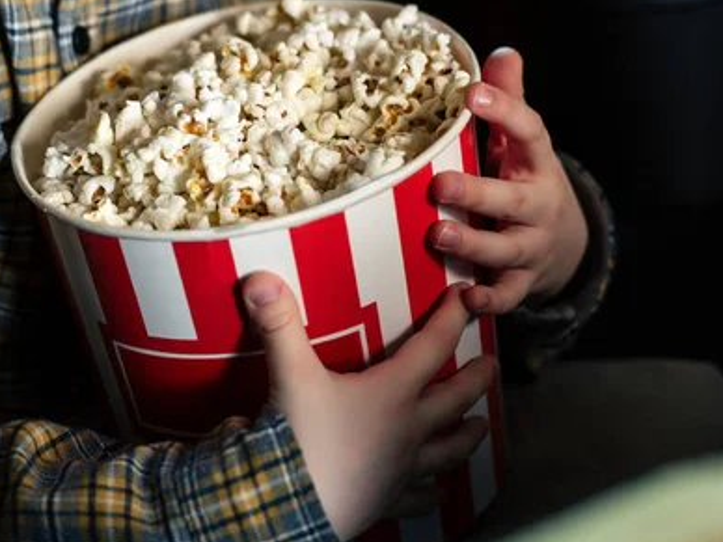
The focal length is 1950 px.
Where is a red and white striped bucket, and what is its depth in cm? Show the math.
Pixel: (313, 250)
Endpoints: (12, 161), (498, 406)
Span in the image = √((498 - 12)² + (406 - 161)²) = 544 px
Actual span ≈ 21.5 cm
Distance = focal length × actual span / span in the image = 1950 × 21.5 / 544 = 77.1 cm
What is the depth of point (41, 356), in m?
0.92
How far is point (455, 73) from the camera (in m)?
0.80
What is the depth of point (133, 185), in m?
0.77
